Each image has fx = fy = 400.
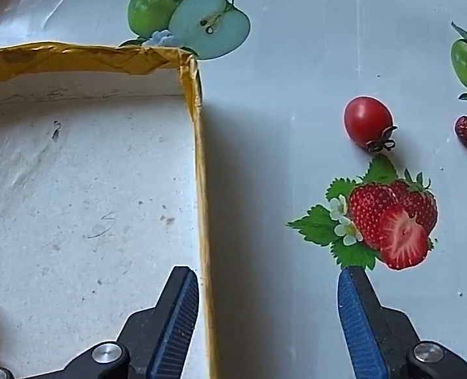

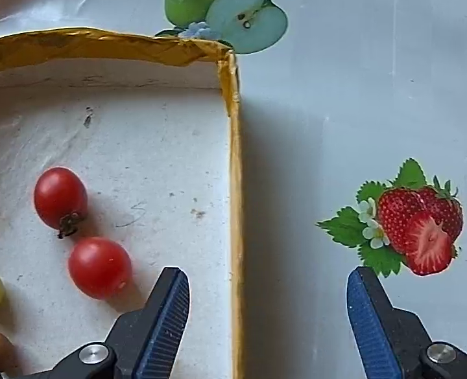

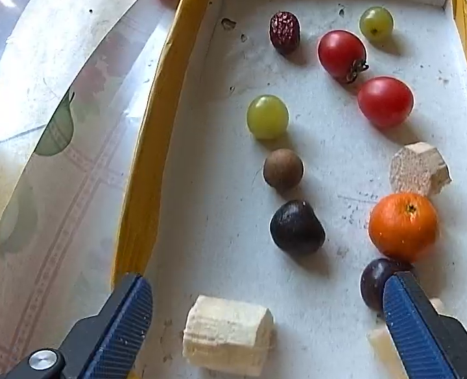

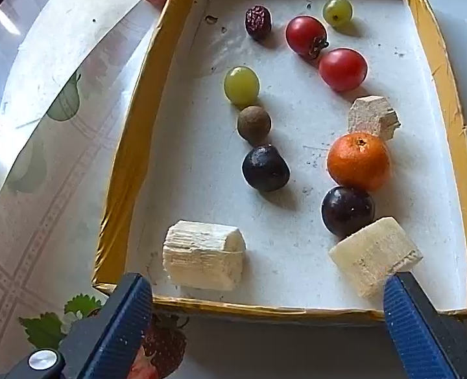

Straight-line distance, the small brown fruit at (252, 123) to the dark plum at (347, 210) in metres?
Around 0.078 meters.
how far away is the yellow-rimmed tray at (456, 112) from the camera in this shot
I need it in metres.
Its depth is about 0.205 meters.
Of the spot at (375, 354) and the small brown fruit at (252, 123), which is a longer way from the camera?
The more distant is the small brown fruit at (252, 123).
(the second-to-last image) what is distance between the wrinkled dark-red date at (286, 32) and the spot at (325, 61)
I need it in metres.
It comes to 0.035 meters.
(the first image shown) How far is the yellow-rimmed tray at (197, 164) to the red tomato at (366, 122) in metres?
Just about 0.107 meters.
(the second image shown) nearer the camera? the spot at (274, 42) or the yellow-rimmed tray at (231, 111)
Looks like the yellow-rimmed tray at (231, 111).
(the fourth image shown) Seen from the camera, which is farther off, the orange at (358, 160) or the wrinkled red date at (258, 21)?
That's the wrinkled red date.
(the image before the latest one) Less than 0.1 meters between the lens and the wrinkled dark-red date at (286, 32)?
nope
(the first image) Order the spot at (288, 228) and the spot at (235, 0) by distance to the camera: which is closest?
That's the spot at (288, 228).
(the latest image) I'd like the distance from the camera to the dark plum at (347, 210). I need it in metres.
0.197 meters, roughly.
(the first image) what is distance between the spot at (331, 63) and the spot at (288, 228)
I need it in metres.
About 0.124 meters apart.
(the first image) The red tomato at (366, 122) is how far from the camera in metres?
The depth is 0.223 meters.
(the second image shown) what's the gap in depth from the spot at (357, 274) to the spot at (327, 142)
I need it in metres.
Roughly 0.126 meters farther from the camera.
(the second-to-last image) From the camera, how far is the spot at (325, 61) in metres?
I'd say 0.230 meters.
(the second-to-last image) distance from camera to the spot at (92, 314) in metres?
Maybe 0.197 meters.
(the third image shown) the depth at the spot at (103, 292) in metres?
I'd say 0.203 meters.
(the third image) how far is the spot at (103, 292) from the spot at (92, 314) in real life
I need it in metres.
0.013 meters or so.
